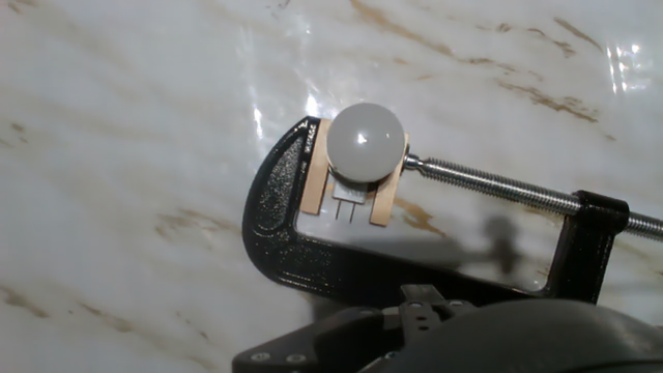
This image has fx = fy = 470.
1. Which is at a greater distance from the camera, the spot at <356, 211> or the light bulb at <365, 142>?
The spot at <356, 211>.
2. Let me know the depth of the small tan wooden block at <385, 202>.
Approximately 14.7 in.
3. i need the depth for the spot at <113, 109>
Approximately 15.2 in.
4. Tell me the distance from the camera to the spot at <501, 24>.
Approximately 15.4 in.
5. How far back from the lens is the spot at <62, 282>?
Approximately 15.3 in.
6. camera to the spot at <374, 65> distance pls
Approximately 15.4 in.
7. Depth of the spot at <176, 133> from the viewer?
Approximately 15.3 in.
